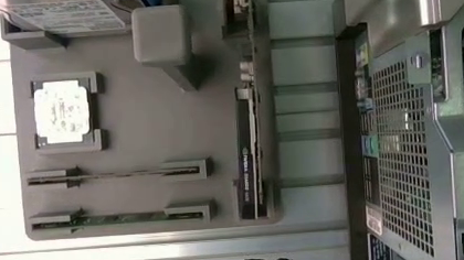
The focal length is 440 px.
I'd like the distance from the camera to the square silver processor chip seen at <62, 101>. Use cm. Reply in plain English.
It's 34.7 cm away.
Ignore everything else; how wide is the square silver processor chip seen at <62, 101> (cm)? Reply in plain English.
It measures about 4.5 cm.
